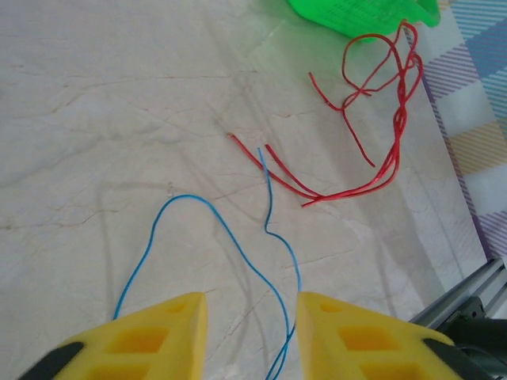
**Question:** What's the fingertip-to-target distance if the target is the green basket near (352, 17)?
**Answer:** Estimated at 16.1 in.

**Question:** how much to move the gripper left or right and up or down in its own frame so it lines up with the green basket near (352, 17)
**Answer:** Go 5.1 in to the right and 3.9 in up.

